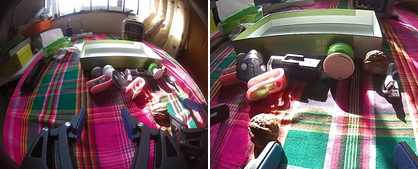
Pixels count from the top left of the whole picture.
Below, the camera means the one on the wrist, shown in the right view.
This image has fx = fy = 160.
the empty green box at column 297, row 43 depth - 21.4 cm
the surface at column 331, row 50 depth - 18.3 cm
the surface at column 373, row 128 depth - 12.3 cm
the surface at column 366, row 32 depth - 27.2 cm
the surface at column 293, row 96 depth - 16.6 cm
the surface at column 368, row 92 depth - 15.6 cm
